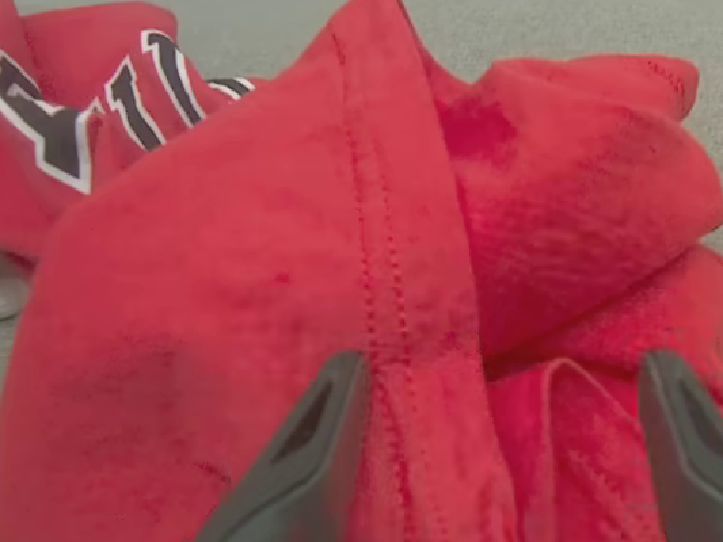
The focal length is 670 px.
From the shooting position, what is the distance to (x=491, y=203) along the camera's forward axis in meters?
0.119

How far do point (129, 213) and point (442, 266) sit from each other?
5.5 centimetres

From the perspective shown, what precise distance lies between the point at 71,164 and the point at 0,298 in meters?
0.060

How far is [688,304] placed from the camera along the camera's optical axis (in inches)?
5.26

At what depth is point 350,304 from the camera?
4.36 inches

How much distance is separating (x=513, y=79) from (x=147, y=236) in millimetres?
76

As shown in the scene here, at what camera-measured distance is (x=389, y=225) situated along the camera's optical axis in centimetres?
11.6

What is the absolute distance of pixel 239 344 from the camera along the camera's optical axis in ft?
0.363

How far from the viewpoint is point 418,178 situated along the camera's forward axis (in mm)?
120

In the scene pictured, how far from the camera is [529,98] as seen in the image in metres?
0.131

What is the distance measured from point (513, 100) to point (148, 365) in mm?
83

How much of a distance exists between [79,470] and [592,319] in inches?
3.86

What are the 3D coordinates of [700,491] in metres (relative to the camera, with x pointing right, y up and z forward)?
(0.040, -0.026, 0.072)

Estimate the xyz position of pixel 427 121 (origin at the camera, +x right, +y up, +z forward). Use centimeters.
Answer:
(1.3, 2.8, 12.7)

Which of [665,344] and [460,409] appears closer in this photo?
[460,409]

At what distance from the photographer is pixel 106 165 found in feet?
0.595

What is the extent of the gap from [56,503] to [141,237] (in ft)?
0.152

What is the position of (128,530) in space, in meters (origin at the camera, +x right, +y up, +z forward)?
(-0.038, -0.043, 0.116)

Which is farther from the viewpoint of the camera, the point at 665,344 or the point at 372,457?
the point at 665,344

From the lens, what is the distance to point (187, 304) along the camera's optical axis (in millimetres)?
114
